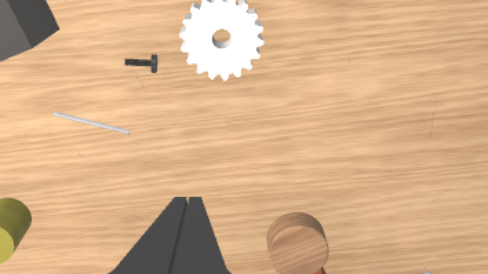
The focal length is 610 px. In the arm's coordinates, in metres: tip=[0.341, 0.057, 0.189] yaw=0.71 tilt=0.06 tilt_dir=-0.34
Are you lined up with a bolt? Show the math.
Bolt: pixel (144, 62)
Where the gripper would land: (211, 24)
Error right in the picture ≈ -0.045 m
Error up in the picture ≈ -0.026 m
Picture right, in the arm's axes = (cos(yaw), sin(yaw)) = (cos(0.71), sin(0.71)) = (0.758, 0.652)
Picture up, in the arm's axes = (-sin(yaw), cos(yaw)) = (-0.652, 0.758)
Move = error right * picture right + error up * picture up = -0.045 * (0.758, 0.652) + (-0.026) * (-0.652, 0.758) = (-0.017, -0.049) m
Target = tip + move = (0.341, 0.057) + (-0.017, -0.049) = (0.324, 0.008) m
Distance to move = sqrt((-0.017)^2 + (-0.049)^2) = 0.052 m
Lined up (within 0.02 m)? 0.052 >= 0.02, so no
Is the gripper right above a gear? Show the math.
Gear: pixel (215, 50)
Where the gripper would land: (211, 24)
Error right in the picture ≈ 0.003 m
Error up in the picture ≈ -0.015 m
Picture right, in the arm's axes = (cos(yaw), sin(yaw)) = (cos(0.71), sin(0.71)) = (0.758, 0.652)
Picture up, in the arm's axes = (-sin(yaw), cos(yaw)) = (-0.652, 0.758)
Move = error right * picture right + error up * picture up = 0.003 * (0.758, 0.652) + (-0.015) * (-0.652, 0.758) = (0.012, -0.009) m
Target = tip + move = (0.341, 0.057) + (0.012, -0.009) = (0.353, 0.048) m
Distance to move = sqrt(0.012^2 + (-0.009)^2) = 0.015 m
Lined up (within 0.02 m)? 0.015 < 0.02, so yes
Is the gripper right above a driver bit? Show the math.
Driver bit: pixel (91, 123)
Where the gripper would land: (211, 24)
Error right in the picture ≈ -0.086 m
Error up in the picture ≈ -0.069 m
Picture right, in the arm's axes = (cos(yaw), sin(yaw)) = (cos(0.71), sin(0.71)) = (0.758, 0.652)
Picture up, in the arm's axes = (-sin(yaw), cos(yaw)) = (-0.652, 0.758)
Move = error right * picture right + error up * picture up = -0.086 * (0.758, 0.652) + (-0.069) * (-0.652, 0.758) = (-0.020, -0.108) m
Target = tip + move = (0.341, 0.057) + (-0.020, -0.108) = (0.321, -0.051) m
Distance to move = sqrt((-0.020)^2 + (-0.108)^2) = 0.110 m
Lined up (within 0.02 m)? 0.110 >= 0.02, so no
